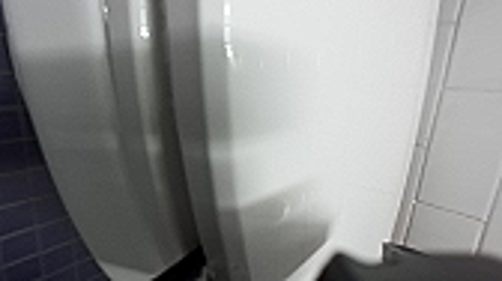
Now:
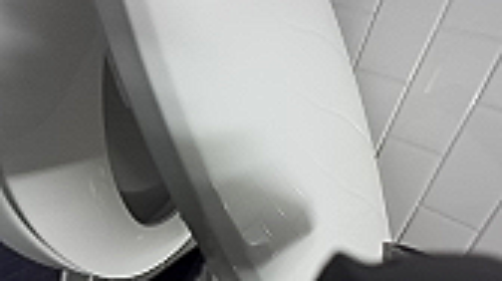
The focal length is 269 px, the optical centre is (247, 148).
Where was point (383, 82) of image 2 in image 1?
out of view
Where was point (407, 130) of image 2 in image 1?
out of view
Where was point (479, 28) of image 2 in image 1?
out of view
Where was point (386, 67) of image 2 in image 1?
out of view
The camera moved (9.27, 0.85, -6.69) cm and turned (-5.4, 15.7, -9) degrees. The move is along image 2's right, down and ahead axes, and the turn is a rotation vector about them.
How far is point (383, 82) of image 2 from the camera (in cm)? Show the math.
Match in image 1: out of view, so can't triangulate
Depth ≈ 42.1 cm
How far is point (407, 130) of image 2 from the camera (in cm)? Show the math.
Match in image 1: out of view, so can't triangulate
Depth ≈ 42.8 cm
